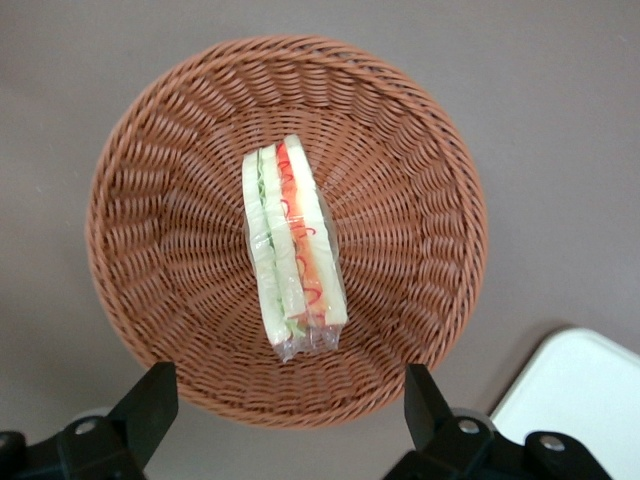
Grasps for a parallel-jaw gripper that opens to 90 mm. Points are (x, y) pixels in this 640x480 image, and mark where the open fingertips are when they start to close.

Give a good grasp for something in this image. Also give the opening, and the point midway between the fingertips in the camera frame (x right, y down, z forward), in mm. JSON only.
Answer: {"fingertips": [[230, 280], [357, 242]], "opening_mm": 84, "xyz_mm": [-18, 10, 244]}

